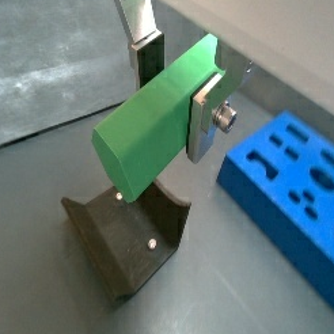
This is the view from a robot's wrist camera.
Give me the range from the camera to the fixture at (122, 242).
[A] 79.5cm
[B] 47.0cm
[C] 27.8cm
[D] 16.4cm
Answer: [C]
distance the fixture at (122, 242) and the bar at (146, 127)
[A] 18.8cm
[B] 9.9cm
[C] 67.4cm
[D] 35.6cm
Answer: [A]
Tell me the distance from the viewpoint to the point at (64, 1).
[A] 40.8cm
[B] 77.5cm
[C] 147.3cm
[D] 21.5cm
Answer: [A]
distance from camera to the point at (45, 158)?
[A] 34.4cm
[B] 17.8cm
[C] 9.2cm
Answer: [A]
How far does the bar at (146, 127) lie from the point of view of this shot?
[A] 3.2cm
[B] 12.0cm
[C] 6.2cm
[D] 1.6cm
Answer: [B]
